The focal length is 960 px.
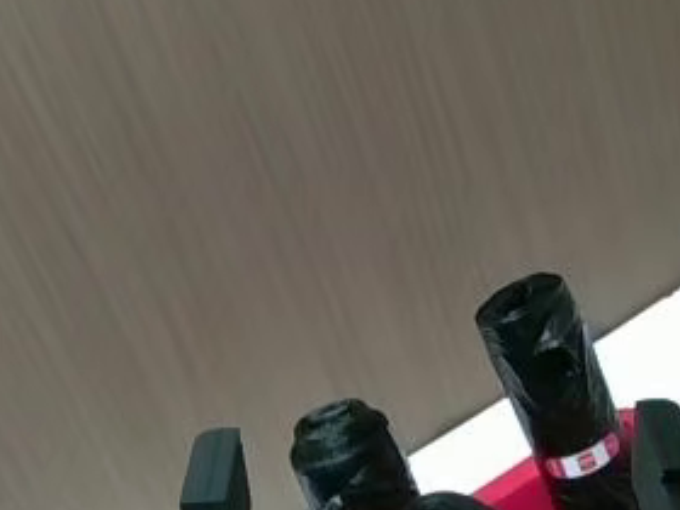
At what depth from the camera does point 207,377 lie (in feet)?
1.865

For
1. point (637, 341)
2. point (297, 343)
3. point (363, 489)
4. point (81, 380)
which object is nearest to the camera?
point (363, 489)

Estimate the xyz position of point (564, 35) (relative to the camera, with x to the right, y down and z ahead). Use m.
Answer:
(0.147, -0.144, 0.609)

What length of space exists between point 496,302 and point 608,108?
0.272 m

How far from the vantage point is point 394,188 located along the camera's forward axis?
58.6 centimetres

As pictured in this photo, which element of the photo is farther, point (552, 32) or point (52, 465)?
point (552, 32)

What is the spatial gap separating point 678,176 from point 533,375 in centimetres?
33.2

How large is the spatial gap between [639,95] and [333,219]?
0.238 metres

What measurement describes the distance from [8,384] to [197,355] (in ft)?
0.331

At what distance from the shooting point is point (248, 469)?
593 millimetres

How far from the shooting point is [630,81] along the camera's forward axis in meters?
0.637

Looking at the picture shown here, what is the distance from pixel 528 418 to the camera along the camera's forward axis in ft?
1.370

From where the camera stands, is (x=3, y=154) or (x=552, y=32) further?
(x=552, y=32)

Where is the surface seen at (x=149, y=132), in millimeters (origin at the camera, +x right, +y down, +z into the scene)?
(-103, -67, 521)

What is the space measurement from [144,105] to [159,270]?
92mm

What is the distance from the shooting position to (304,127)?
0.555 meters

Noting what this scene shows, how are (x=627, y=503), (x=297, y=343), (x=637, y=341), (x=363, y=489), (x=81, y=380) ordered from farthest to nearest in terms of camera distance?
(x=637, y=341), (x=297, y=343), (x=81, y=380), (x=627, y=503), (x=363, y=489)

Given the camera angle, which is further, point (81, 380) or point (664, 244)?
point (664, 244)

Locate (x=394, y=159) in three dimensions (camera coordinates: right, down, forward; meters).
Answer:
(0.034, -0.059, 0.582)

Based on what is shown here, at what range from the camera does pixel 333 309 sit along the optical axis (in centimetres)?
59.0

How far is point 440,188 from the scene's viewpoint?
60.0 centimetres

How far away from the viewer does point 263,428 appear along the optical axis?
1.937 feet

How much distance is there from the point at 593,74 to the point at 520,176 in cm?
8.6
